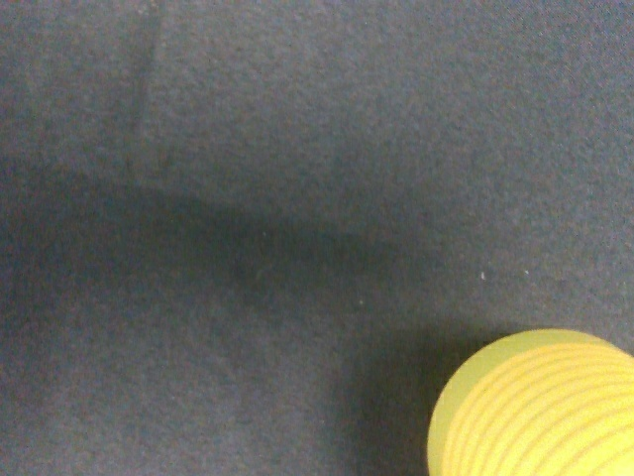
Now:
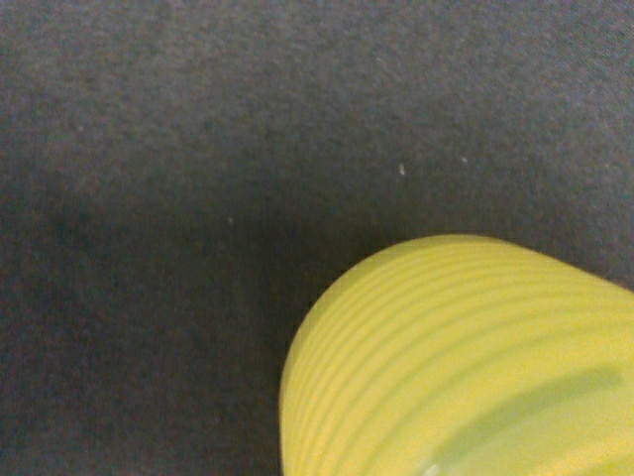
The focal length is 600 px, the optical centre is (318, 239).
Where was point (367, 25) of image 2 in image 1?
[464, 173]
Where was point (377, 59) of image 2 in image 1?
[470, 197]
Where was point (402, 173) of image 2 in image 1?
[483, 278]
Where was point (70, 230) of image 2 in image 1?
[248, 303]
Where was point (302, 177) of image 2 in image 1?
[412, 276]
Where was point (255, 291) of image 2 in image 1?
[373, 354]
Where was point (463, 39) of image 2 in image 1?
[531, 187]
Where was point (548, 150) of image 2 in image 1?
[587, 268]
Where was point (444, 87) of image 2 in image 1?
[516, 220]
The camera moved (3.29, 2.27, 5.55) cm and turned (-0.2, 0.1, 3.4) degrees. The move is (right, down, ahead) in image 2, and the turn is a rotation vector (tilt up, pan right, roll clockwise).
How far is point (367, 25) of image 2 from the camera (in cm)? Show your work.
In image 1: (464, 173)
Lens distortion: small
With the camera's turn undone = (464, 173) rotated by (0.2, -0.1, -3.4) degrees = (459, 162)
Disparity in y = 162 - 25 = 137 px
Pixels from centre = 162 - 239 = -77 px
Depth = (focal length * move down - pixels from centre * move ahead) / disparity = (600 * 2.27 - (-77) * 5.55) / 137 = (1362 - (-427.35)) / 137 = 1789.35 / 137 = 13.1 cm
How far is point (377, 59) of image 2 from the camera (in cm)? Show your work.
In image 1: (470, 197)
Lens distortion: small
With the camera's turn undone = (470, 197) rotated by (0.2, -0.1, -3.4) degrees = (466, 186)
Disparity in y = 186 - 59 = 127 px
Pixels from centre = 186 - 239 = -53 px
Depth = (focal length * move down - pixels from centre * move ahead) / disparity = (600 * 2.27 - (-53) * 5.55) / 127 = (1362 - (-294.15)) / 127 = 1656.15 / 127 = 13.0 cm
